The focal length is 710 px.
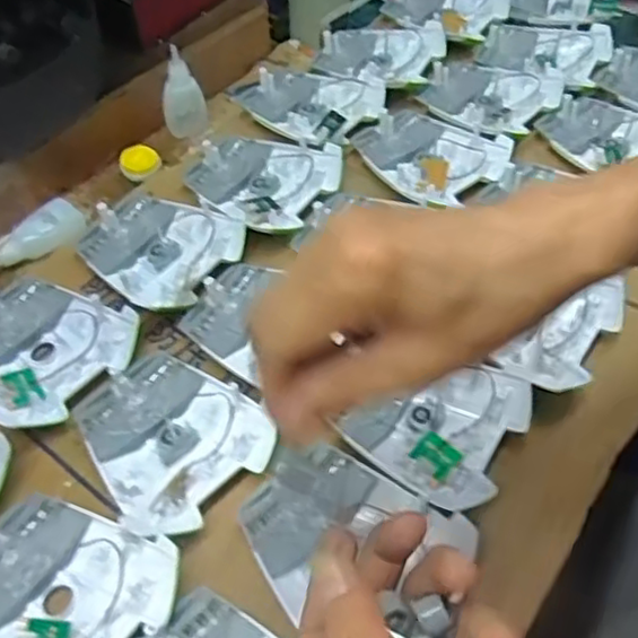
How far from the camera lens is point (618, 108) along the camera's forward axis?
597mm

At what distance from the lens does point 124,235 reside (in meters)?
0.516

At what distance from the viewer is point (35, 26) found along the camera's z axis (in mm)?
574

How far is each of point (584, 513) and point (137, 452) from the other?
0.848 ft

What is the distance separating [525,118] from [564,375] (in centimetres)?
24.6

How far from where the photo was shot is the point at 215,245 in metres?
0.508

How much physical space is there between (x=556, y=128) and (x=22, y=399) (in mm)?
457

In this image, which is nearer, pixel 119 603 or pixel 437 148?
pixel 119 603

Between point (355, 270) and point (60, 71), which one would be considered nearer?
point (355, 270)

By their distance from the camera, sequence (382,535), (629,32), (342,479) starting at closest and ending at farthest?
1. (382,535)
2. (342,479)
3. (629,32)

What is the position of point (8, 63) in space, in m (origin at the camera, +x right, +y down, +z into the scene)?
(-0.240, -0.197, 0.541)

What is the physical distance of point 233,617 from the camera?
36.2 centimetres

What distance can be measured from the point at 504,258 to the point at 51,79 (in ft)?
1.252

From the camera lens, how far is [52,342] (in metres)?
0.466

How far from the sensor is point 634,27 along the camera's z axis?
690 millimetres

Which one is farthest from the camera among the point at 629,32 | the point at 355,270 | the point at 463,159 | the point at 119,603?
the point at 629,32

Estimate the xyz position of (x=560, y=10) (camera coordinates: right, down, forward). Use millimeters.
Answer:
(239, -306, 701)

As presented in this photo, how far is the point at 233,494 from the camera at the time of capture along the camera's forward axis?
398mm

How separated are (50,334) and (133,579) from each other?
18.0 centimetres

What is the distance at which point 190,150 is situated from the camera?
578 millimetres

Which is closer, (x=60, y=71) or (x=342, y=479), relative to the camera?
(x=342, y=479)

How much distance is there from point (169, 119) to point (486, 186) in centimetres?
26.4

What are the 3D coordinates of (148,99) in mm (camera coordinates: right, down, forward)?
(-143, -184, 591)
